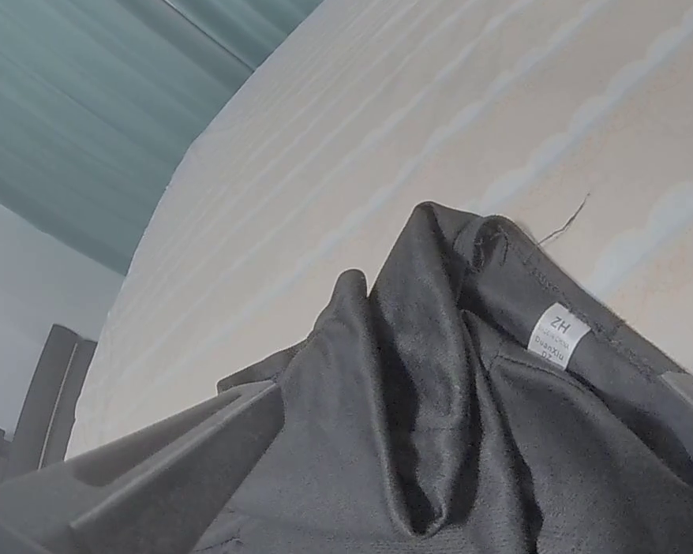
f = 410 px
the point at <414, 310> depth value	17.4 centimetres
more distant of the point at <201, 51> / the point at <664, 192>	the point at <201, 51>
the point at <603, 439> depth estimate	10.4 centimetres
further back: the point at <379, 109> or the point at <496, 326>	the point at <379, 109>
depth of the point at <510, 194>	19.2 centimetres
